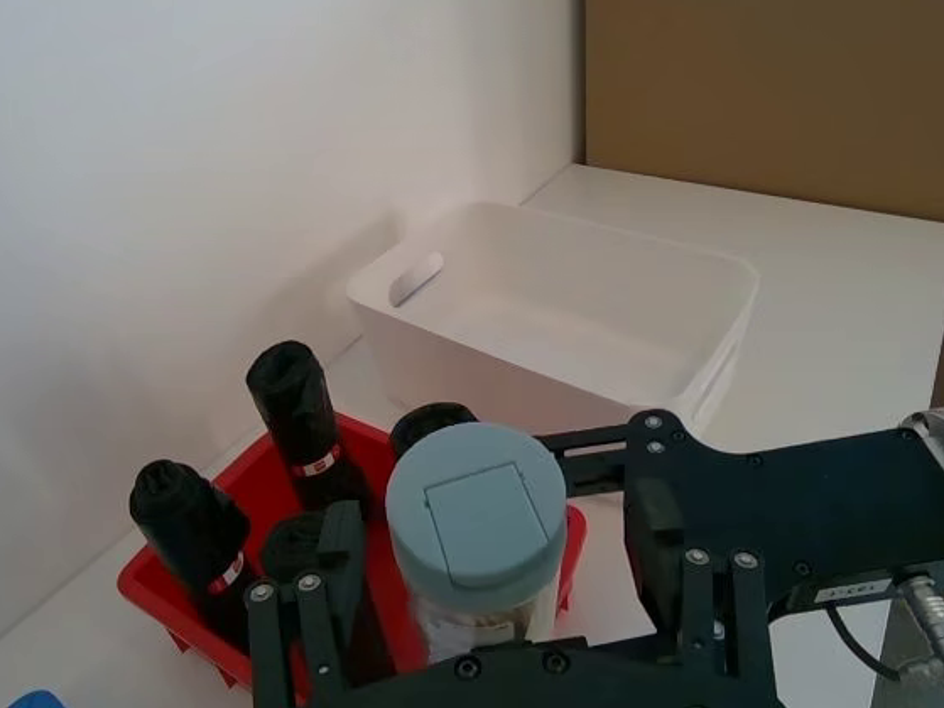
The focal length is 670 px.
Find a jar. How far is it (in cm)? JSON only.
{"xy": [477, 494], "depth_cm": 18.2}
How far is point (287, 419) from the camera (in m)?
0.40
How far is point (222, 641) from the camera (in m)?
0.37
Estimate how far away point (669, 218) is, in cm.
84.2
